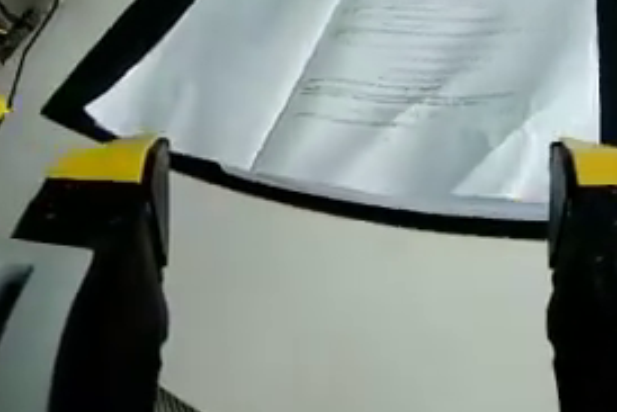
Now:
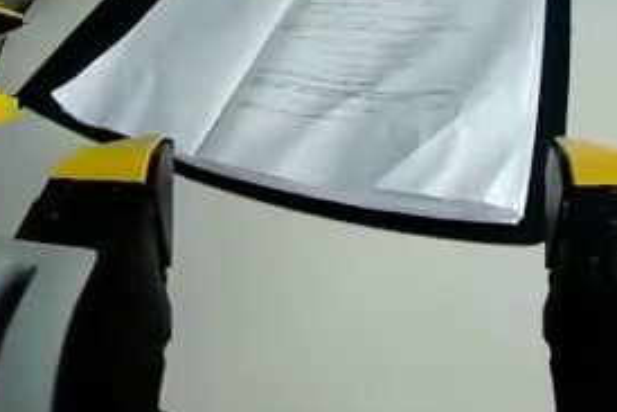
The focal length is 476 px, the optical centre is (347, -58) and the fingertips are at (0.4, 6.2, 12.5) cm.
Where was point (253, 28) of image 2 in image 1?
[298, 35]
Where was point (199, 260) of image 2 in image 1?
[243, 268]
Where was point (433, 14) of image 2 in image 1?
[485, 16]
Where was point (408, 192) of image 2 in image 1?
[489, 197]
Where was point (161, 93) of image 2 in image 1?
[204, 106]
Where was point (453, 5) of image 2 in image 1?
[505, 6]
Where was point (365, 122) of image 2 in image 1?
[432, 128]
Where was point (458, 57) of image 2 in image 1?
[517, 59]
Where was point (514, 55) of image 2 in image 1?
[574, 56]
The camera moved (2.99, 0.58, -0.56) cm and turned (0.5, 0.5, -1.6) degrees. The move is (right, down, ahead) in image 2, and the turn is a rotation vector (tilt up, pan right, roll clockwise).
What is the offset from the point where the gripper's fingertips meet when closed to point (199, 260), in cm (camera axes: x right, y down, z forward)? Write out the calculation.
Same point in image 1: (243, 268)
Lens distortion: too large to triangulate
Depth ≈ 19.9 cm
Right of the camera ≈ -7.7 cm
Down from the camera ≈ 16.6 cm
Offset = (right, down, depth) - fingertips = (-7.7, 16.6, 19.9) - (0.4, 6.2, 12.5) = (-8.1, 10.4, 7.4) cm
Between the fingers? no
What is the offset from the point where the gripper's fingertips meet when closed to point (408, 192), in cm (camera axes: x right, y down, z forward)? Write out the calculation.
Same point in image 1: (489, 197)
Lens distortion: too large to triangulate
Depth ≈ 19.3 cm
Right of the camera ≈ 2.8 cm
Down from the camera ≈ 11.3 cm
Offset = (right, down, depth) - fingertips = (2.8, 11.3, 19.3) - (0.4, 6.2, 12.5) = (2.4, 5.1, 6.8) cm
Between the fingers? no
